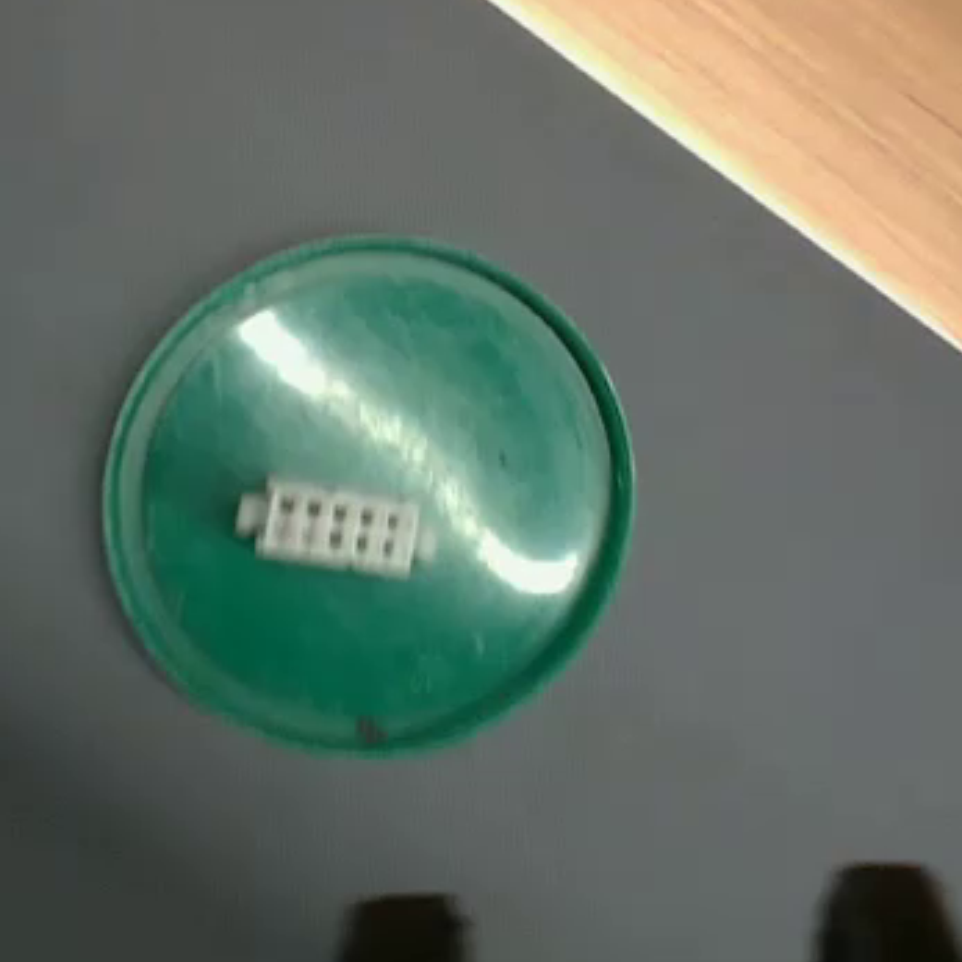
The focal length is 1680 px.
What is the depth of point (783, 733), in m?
0.309
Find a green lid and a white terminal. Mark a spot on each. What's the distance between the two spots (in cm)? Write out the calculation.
Green lid: pixel (372, 469), depth ~ 28.9 cm
White terminal: pixel (303, 525), depth ~ 28.3 cm
Gap in the image plane ~ 1.4 cm
Depth gap = 28.9 - 28.3 = 0.6 cm
Straight-line distance = sqrt(gap in the image plane**2 + depth gap**2) = sqrt(1.4**2 + 0.6**2) = 1.5 cm
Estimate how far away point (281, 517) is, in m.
0.282
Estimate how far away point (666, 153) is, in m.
0.306
